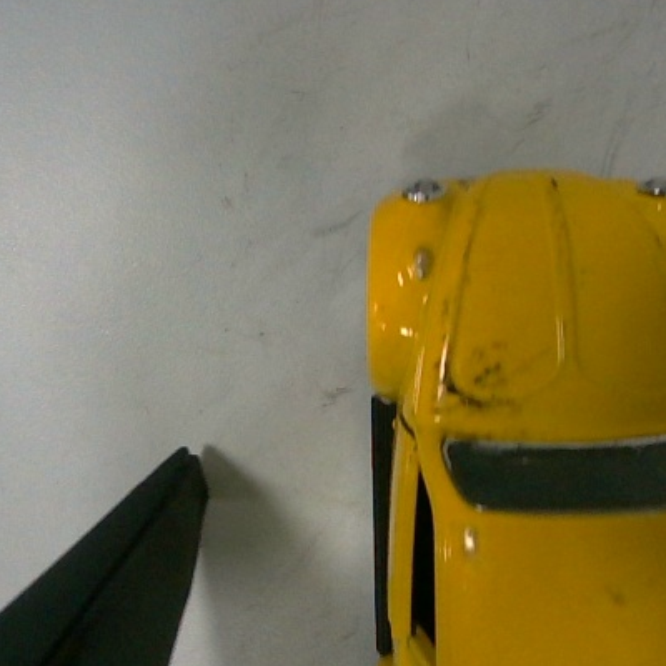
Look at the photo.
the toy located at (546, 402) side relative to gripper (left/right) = right
